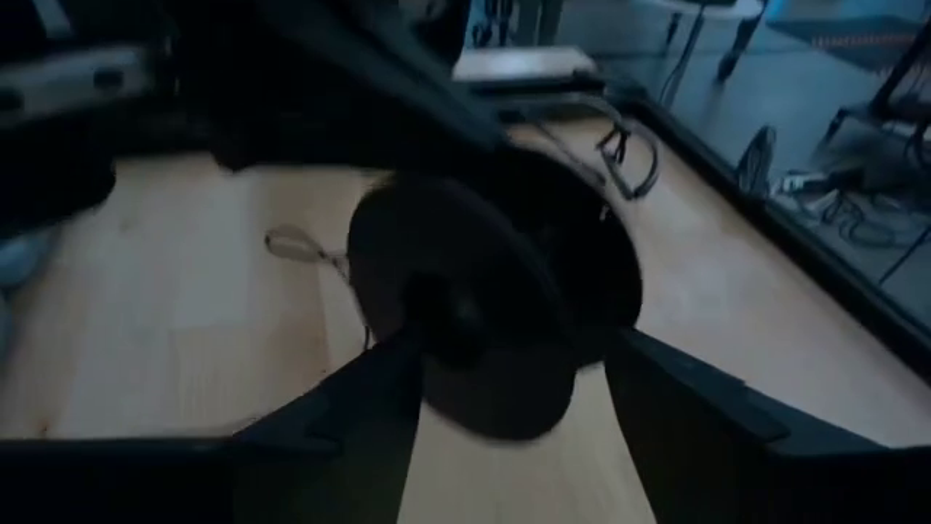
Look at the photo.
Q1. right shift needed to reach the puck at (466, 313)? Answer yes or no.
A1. no

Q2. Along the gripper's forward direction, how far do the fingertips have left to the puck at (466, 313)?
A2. roughly 14 millimetres

